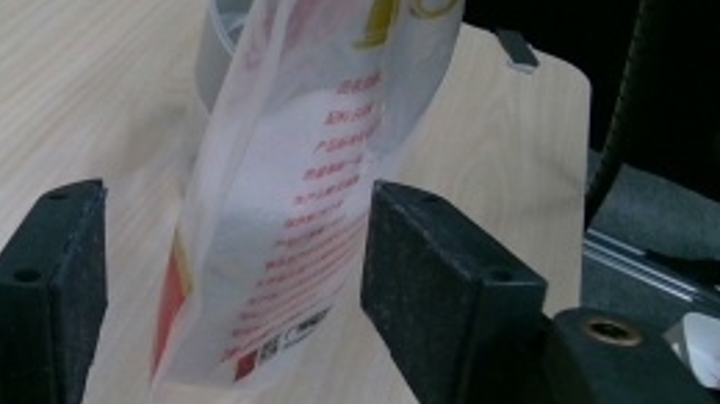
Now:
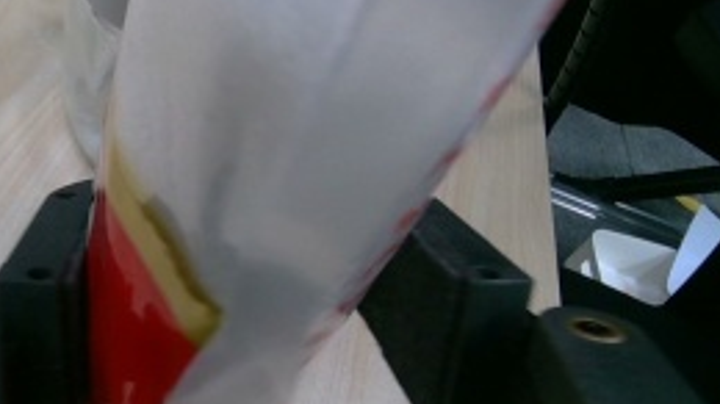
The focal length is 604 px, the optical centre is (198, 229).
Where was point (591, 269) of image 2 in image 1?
[681, 352]
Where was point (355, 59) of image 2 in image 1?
[358, 206]
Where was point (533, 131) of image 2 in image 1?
[572, 218]
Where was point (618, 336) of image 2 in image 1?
on the gripper
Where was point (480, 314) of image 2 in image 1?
on the gripper
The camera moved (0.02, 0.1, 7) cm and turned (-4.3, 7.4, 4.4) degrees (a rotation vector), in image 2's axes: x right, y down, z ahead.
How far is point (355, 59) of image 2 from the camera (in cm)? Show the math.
Match in image 1: (358, 206)
Lens distortion: small
With the camera's turn undone = (358, 206) rotated by (4.3, -7.4, -4.4) degrees = (274, 152)
Disparity in y = 152 - 59 = 93 px
Pixels from centre = 152 - 229 = -77 px
Depth = (focal length · move down - pixels from centre · move ahead) / disparity = (604 · 0.1 - (-77) · 7) / 93 = (60.4 - (-539)) / 93 = 599.4 / 93 = 6.4 cm
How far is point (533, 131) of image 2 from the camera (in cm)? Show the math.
Match in image 1: (572, 218)
Lens distortion: small
With the camera's turn undone = (572, 218) rotated by (4.3, -7.4, -4.4) degrees = (470, 151)
Disparity in x = 470 - 533 = -63 px
Pixels from centre = 470 - 198 = 272 px
Depth = (focal length · move right - pixels from centre · move ahead) / disparity = (604 · 0.02 - 272 · 7) / (-63) = (12.08 - 1904) / (-63) = -1891.92 / (-63) = 30.0 cm
